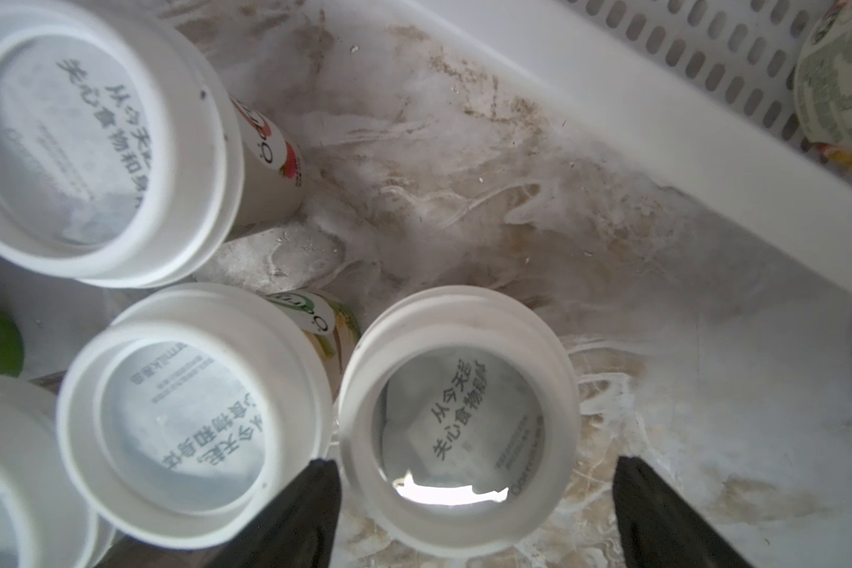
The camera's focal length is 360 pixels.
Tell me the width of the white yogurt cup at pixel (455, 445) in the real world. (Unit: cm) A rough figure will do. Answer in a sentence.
The white yogurt cup at pixel (455, 445) is approximately 6 centimetres in width.

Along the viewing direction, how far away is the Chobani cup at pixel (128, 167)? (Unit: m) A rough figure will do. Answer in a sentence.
The Chobani cup at pixel (128, 167) has a depth from the camera of 0.10 metres.

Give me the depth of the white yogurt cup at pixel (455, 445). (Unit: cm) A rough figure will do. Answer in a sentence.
The estimated depth of the white yogurt cup at pixel (455, 445) from the camera is 10 centimetres.

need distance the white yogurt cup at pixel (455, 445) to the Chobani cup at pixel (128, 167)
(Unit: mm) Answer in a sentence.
Measured in 3D, the distance from the white yogurt cup at pixel (455, 445) to the Chobani cup at pixel (128, 167) is 118 millimetres.

